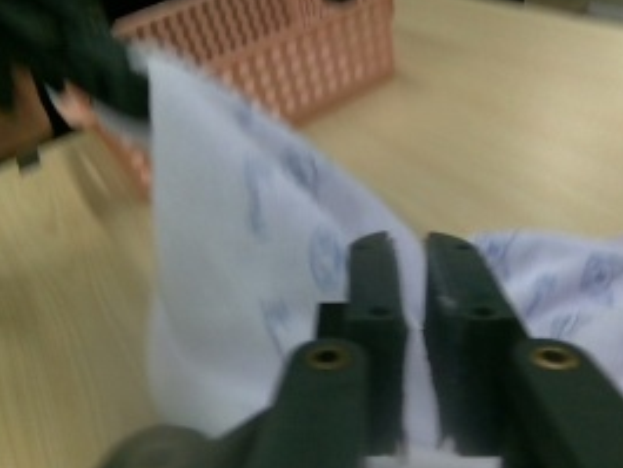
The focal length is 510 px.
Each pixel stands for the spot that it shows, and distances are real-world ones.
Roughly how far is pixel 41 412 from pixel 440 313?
0.29 metres

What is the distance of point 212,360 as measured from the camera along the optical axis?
0.621 ft

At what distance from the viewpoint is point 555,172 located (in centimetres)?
33.5

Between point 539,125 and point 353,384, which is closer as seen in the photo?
point 353,384

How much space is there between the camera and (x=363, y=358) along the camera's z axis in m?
0.07

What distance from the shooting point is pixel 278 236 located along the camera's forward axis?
0.567 feet

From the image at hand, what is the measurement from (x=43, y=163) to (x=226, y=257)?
44.2cm

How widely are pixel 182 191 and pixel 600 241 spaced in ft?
0.72

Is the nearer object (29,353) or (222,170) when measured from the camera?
(222,170)

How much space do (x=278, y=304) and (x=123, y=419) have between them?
0.15 meters

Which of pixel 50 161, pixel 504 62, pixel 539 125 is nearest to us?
pixel 539 125

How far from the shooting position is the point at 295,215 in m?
0.17

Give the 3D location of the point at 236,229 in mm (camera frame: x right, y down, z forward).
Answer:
(-25, -2, 176)

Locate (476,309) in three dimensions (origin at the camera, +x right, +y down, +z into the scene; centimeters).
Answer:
(2.5, 1.1, 7.6)

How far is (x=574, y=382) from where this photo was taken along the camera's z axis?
0.06 metres

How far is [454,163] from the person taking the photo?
1.217 ft

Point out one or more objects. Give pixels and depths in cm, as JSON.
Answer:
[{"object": "cloth", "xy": [255, 255], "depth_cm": 17.5}, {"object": "desk", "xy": [593, 114], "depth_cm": 37.4}]

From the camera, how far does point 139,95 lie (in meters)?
0.22
